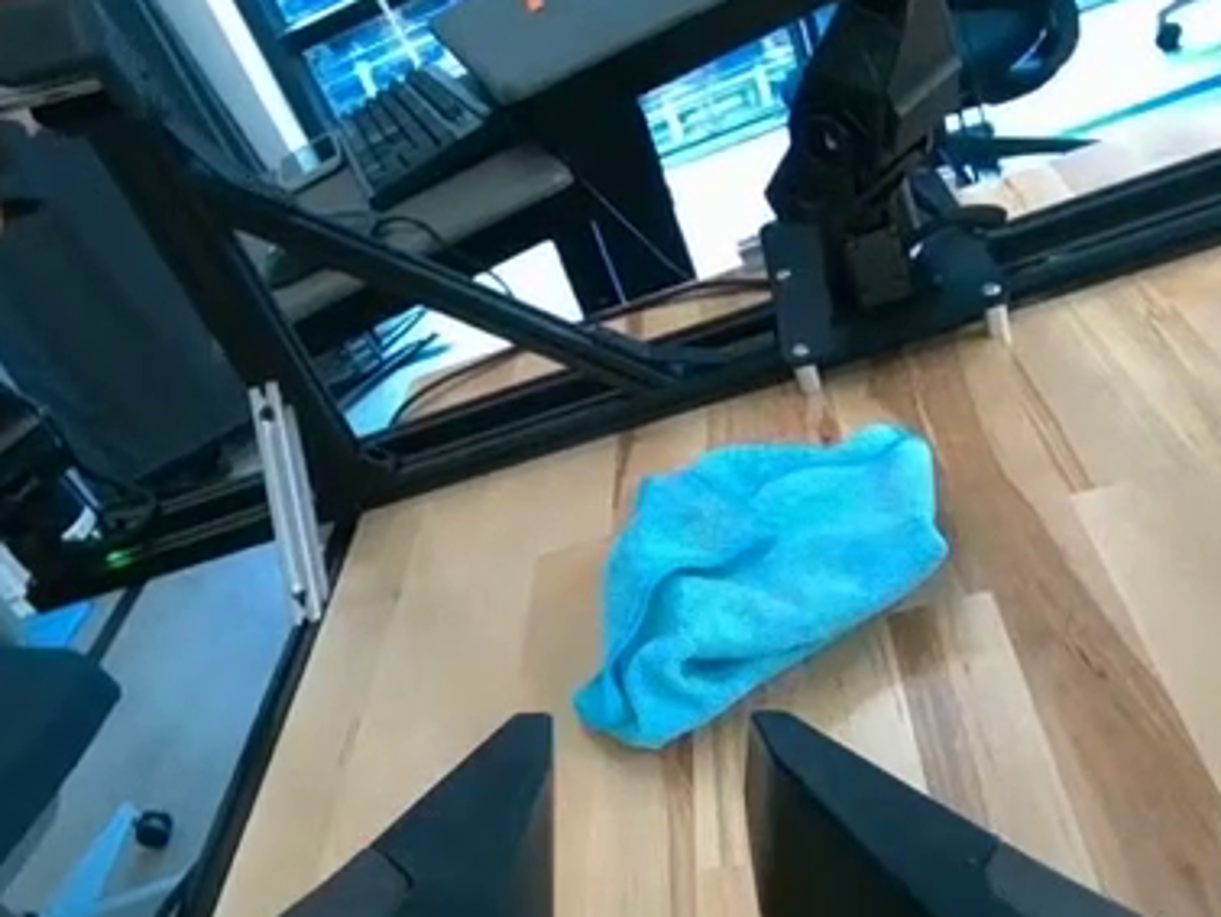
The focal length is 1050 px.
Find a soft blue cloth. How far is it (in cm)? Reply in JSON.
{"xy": [778, 542], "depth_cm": 47.0}
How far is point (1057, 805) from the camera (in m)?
0.35
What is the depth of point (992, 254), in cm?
62.1
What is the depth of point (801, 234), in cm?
69.6
